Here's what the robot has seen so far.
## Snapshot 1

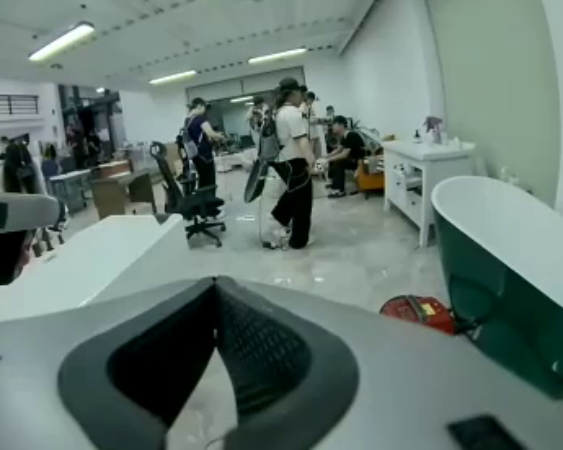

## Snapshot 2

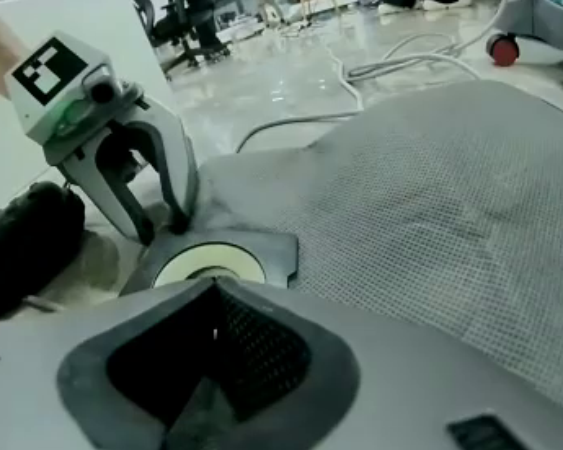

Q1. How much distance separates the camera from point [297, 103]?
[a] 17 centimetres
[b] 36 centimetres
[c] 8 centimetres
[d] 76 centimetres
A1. [b]

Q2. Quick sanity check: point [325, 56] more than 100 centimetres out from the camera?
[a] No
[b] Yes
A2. [a]

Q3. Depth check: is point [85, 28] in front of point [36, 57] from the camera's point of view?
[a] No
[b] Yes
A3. [a]

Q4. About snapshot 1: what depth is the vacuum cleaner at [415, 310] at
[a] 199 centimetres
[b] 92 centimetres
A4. [b]

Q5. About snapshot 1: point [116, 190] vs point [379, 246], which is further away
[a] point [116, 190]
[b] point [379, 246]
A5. [a]

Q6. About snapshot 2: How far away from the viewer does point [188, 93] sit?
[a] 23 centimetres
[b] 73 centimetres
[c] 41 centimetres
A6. [b]

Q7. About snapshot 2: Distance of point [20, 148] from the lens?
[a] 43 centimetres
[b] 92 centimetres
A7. [a]

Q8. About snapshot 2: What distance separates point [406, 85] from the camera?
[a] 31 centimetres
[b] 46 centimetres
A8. [a]

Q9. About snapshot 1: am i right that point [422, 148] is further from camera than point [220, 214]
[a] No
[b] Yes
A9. [a]

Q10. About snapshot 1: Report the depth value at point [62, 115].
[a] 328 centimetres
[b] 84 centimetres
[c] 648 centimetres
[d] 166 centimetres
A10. [a]

